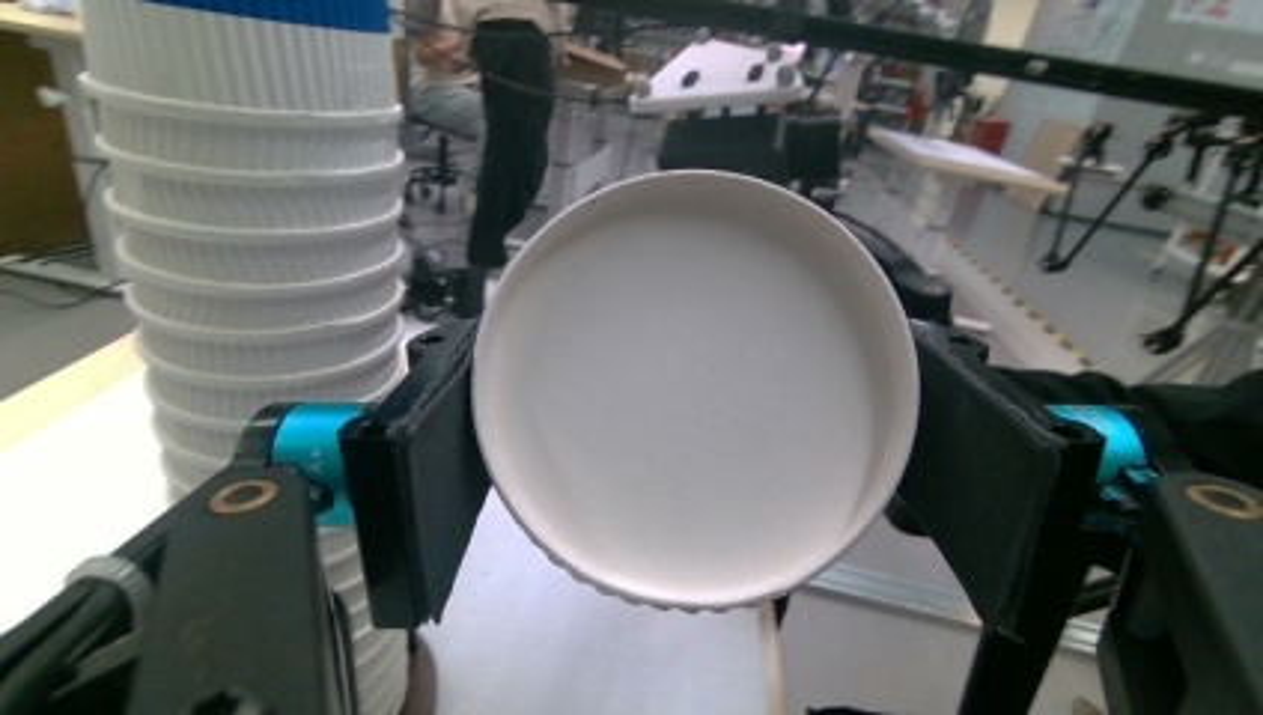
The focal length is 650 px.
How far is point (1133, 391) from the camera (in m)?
0.398
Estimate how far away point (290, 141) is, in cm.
16.6
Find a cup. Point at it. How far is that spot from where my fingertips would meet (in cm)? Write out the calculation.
Where the fingertips would meet: pixel (686, 399), depth ~ 11.4 cm
Cup: pixel (692, 394), depth ~ 9.7 cm
Ahead = object depth - fingertip depth = 9.7 - 11.4 = -1.7 cm
Right of the fingertips ~ -0.1 cm
Down from the fingertips ~ -0.2 cm
Total distance = sqrt(ahead**2 + right**2 + down**2) = sqrt((-1.7)**2 + (-0.1)**2 + (-0.2)**2) = 1.7 cm
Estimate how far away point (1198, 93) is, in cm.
95.9
